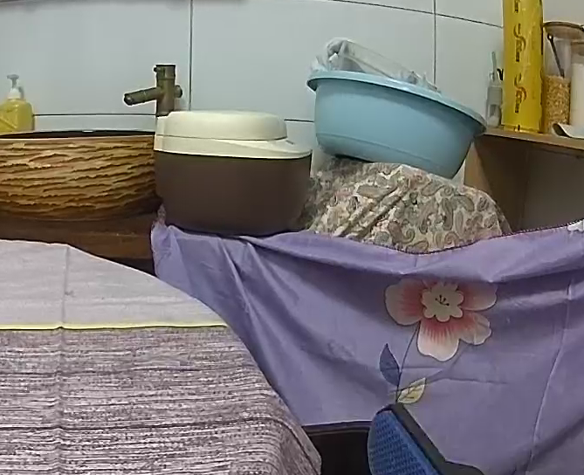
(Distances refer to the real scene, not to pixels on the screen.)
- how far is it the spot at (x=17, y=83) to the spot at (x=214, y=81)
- 46.9 cm
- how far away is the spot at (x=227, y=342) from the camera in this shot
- 46.1 cm
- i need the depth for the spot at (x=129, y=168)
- 85.2 cm
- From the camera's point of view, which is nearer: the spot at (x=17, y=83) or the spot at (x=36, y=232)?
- the spot at (x=36, y=232)
